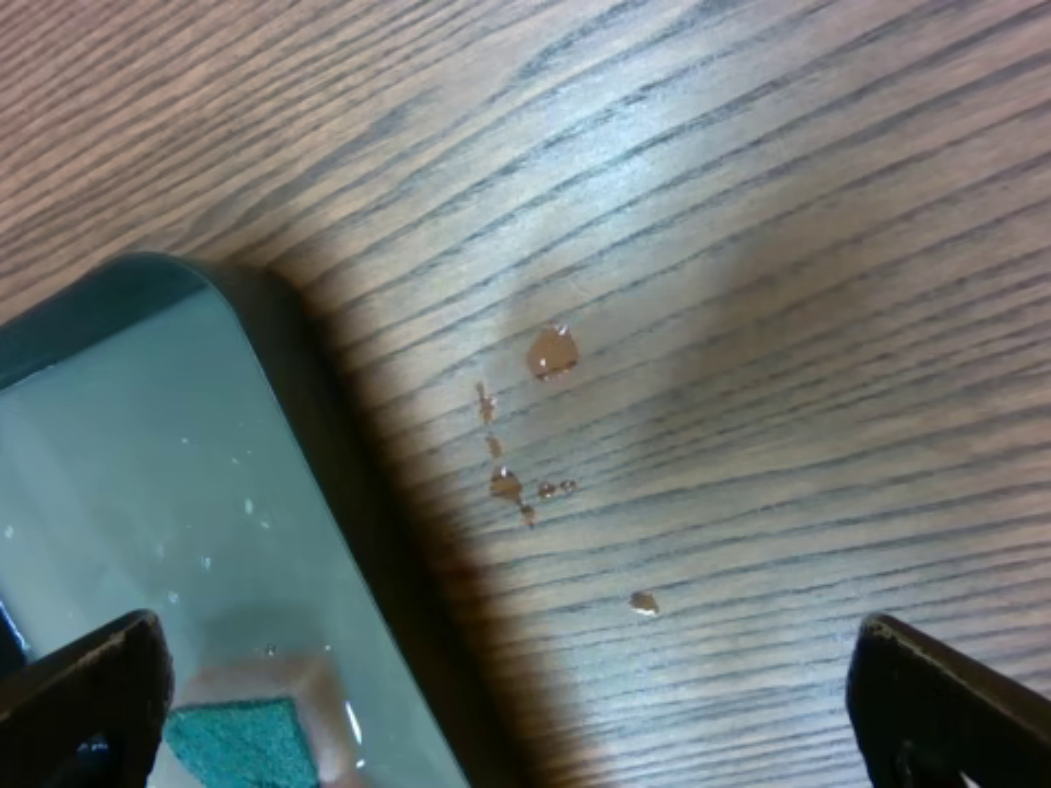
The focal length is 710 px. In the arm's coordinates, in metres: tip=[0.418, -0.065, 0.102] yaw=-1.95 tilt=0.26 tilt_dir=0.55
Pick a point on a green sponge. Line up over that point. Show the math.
Green sponge: pixel (237, 743)
Going straight down, the gripper lands at: (590, 415)
Offset right in the image ~ -0.102 m
Offset up in the image ~ -0.105 m
Image right, in the arm's axes = (cos(yaw), sin(yaw)) = (cos(-1.95), sin(-1.95)) = (-0.370, -0.929)
Image up, in the arm's axes = (-sin(yaw), cos(yaw)) = (0.929, -0.370)
Move = offset right * image right + offset up * image up = -0.102 * (-0.370, -0.929) + (-0.105) * (0.929, -0.370) = (-0.060, 0.134) m
Target = tip + move = (0.418, -0.065) + (-0.060, 0.134) = (0.358, 0.069) m
Length of the move = sqrt((-0.060)**2 + 0.134**2) = 0.147 m
Already lined up (within 0.02 m)? 0.147 >= 0.02, so no
